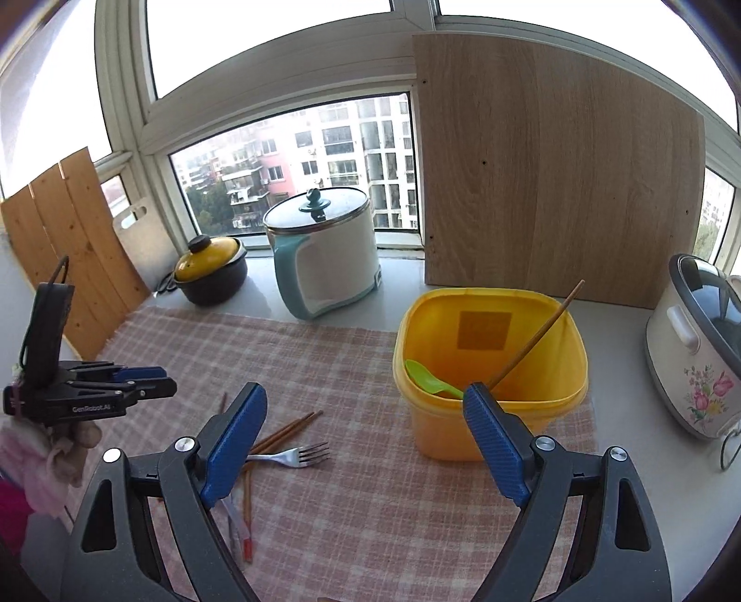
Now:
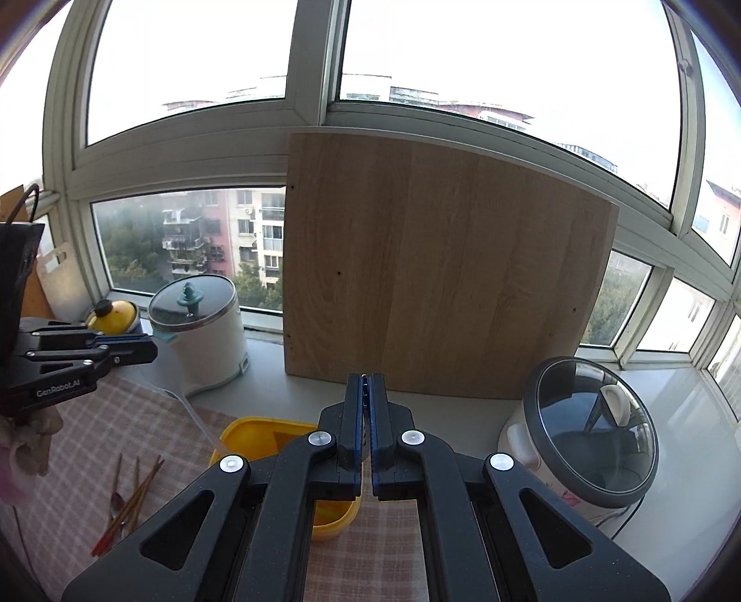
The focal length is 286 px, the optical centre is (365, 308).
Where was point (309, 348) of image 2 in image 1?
[454, 249]
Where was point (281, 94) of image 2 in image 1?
[386, 9]
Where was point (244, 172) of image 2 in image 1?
[362, 77]
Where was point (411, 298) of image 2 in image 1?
[555, 188]
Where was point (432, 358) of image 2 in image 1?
[576, 255]
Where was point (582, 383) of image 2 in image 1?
[705, 277]
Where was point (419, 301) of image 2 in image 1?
[563, 191]
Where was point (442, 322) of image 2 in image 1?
[584, 214]
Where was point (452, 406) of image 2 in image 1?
[595, 311]
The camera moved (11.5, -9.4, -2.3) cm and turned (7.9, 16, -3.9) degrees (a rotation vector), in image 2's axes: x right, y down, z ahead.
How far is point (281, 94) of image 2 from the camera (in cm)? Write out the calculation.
Same point in image 1: (386, 9)
Lens distortion: too large to triangulate
Estimated depth ≈ 34.8 cm
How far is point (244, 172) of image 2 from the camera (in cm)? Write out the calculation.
Same point in image 1: (362, 77)
Lens distortion: too large to triangulate
Estimated depth ≈ 39.3 cm
